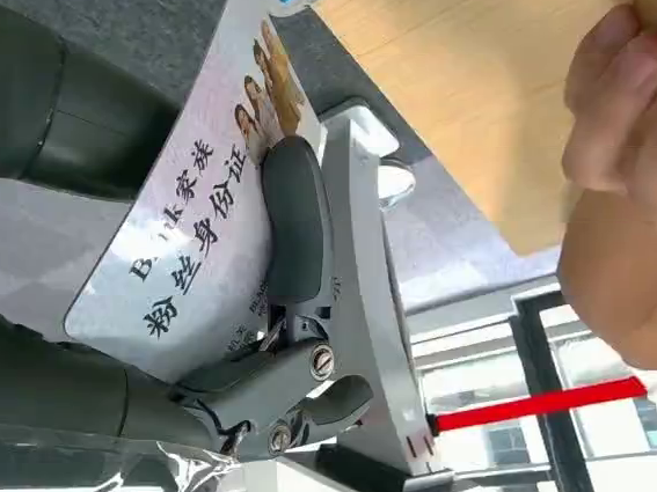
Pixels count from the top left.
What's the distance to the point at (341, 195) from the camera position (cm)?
138.7 centimeters.
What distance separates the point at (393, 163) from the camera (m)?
1.737 meters.
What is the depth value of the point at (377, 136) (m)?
1.524 meters.
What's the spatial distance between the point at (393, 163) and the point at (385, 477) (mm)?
1039 millimeters.
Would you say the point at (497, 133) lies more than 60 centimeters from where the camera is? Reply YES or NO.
NO.
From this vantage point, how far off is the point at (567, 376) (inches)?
129.1 inches.
